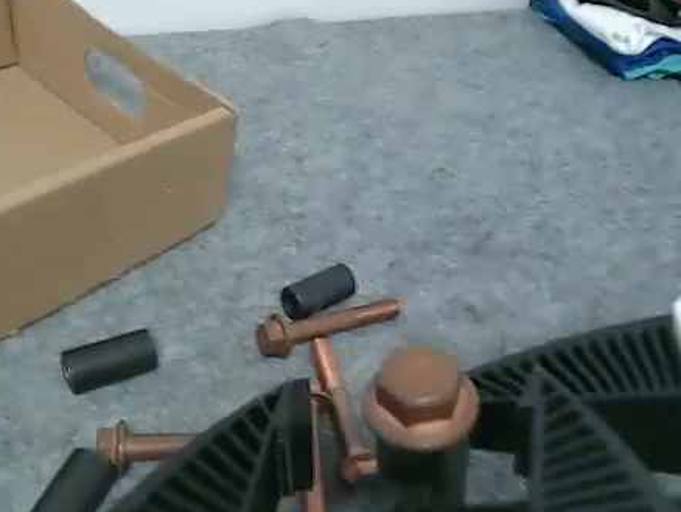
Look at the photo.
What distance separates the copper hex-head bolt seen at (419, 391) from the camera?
roughly 5 in
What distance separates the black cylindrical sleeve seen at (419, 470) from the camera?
roughly 5 in
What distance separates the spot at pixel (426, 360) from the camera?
roughly 5 in
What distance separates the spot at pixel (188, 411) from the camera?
roughly 11 in
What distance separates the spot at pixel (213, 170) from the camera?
roughly 13 in
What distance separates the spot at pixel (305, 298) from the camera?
roughly 13 in
